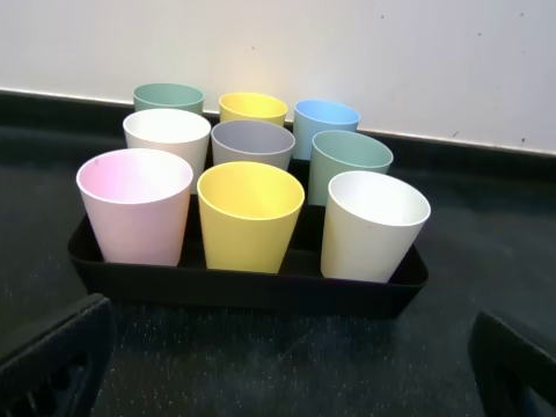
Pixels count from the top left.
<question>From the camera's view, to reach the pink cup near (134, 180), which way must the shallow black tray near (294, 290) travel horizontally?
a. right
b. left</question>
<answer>b.</answer>
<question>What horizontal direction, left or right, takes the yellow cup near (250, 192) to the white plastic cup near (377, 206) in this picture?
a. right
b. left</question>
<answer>a.</answer>
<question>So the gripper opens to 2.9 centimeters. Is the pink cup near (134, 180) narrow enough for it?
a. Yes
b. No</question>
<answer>b.</answer>
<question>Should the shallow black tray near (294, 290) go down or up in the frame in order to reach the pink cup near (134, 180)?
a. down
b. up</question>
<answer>b.</answer>
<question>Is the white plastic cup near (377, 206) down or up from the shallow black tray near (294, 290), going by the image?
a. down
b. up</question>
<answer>b.</answer>
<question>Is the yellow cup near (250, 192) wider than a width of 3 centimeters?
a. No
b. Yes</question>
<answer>b.</answer>
